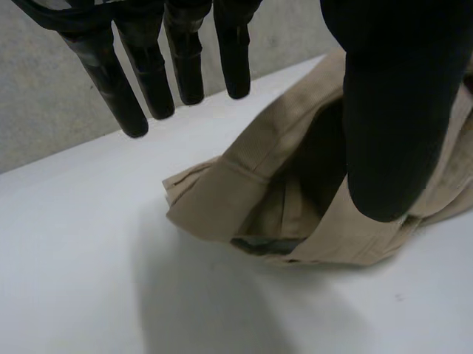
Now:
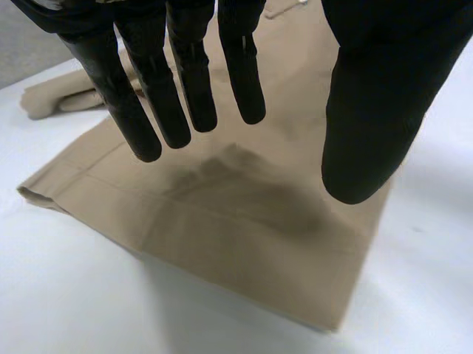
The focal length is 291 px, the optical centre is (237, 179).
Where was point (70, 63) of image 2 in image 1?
[181, 110]
